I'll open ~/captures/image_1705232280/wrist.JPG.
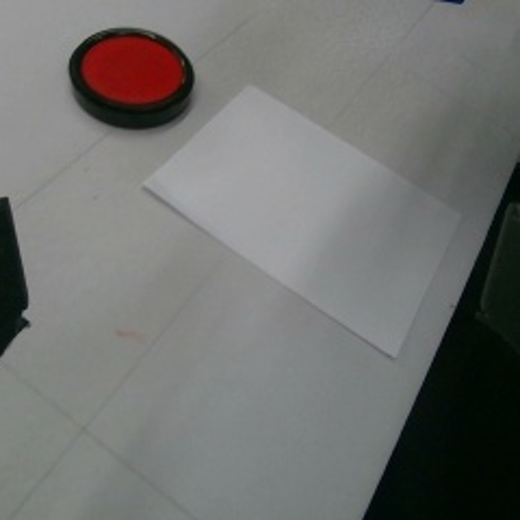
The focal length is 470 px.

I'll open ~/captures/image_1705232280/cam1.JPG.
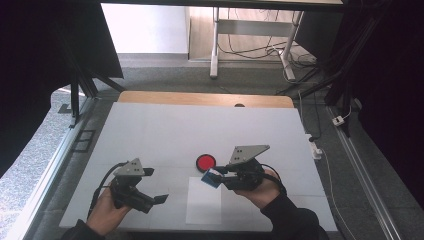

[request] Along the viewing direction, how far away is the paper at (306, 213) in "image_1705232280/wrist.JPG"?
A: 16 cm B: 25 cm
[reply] B
